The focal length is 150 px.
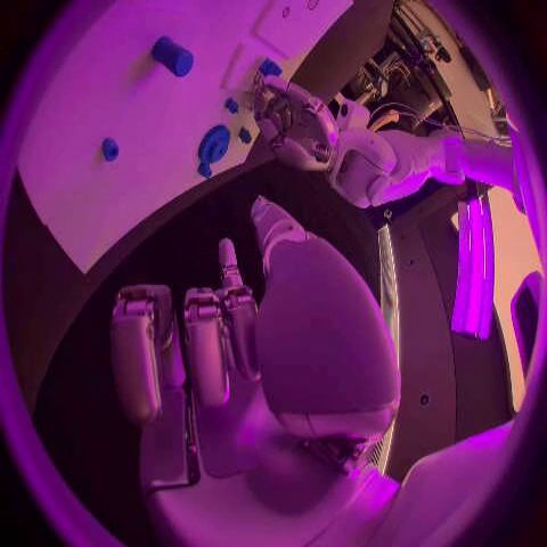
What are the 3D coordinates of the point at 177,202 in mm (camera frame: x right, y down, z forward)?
(-193, -119, 276)

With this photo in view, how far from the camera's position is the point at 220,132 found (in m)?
0.19

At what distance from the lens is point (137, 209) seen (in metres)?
0.17

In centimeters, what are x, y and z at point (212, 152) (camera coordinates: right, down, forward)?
(-9.2, -15.6, 20.9)

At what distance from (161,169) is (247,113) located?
170 millimetres

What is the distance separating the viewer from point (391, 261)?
1718 millimetres

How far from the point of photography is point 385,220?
2.09m

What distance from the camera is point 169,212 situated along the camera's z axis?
0.27 meters

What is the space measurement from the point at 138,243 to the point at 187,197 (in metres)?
0.13

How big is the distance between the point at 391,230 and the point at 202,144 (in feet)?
9.06

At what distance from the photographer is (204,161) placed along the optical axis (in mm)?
216

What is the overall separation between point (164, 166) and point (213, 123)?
3.46 inches

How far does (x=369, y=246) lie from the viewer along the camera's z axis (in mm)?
1743

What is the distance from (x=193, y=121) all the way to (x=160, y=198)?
4.44 inches

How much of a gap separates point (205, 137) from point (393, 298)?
2.04 meters

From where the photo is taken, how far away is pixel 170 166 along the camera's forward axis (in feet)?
0.57

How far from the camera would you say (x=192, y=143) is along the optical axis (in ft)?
0.57

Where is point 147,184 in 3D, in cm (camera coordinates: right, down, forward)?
(-16.4, -9.6, 15.6)
